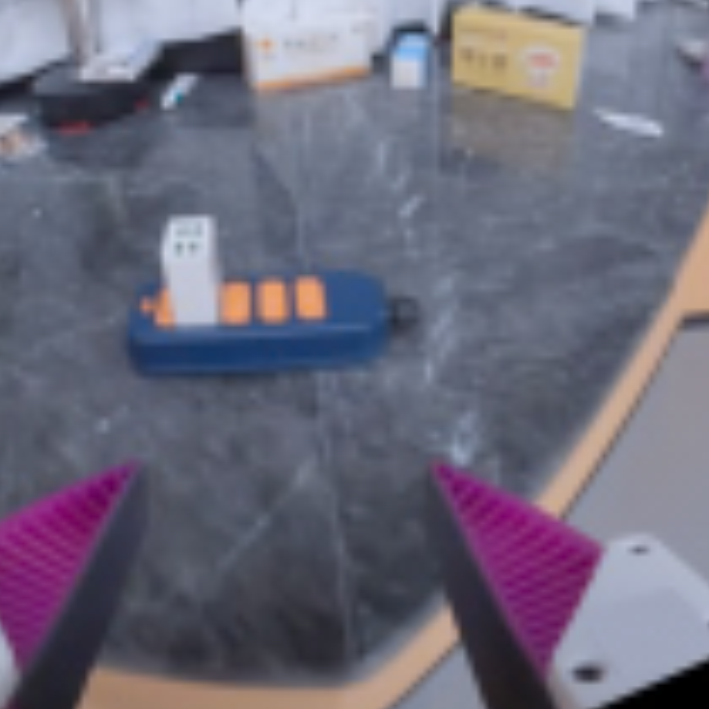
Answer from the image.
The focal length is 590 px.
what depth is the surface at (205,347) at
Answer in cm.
36.2 cm
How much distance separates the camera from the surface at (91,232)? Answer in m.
0.490 m
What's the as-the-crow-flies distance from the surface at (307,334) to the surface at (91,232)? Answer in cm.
26.1 cm
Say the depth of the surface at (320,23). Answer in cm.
69.8 cm
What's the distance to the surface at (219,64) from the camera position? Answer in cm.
75.0 cm
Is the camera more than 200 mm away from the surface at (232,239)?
Yes
